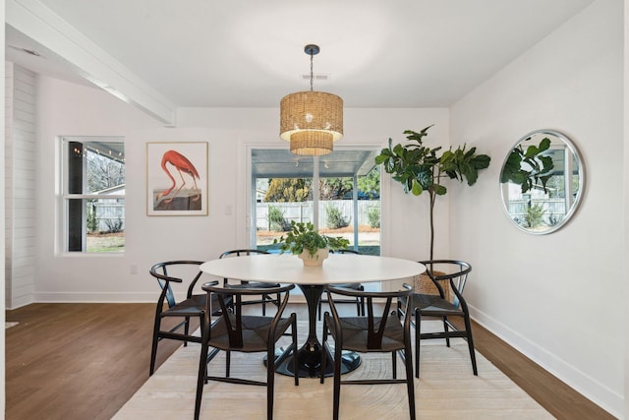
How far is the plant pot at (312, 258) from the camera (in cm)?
242.2
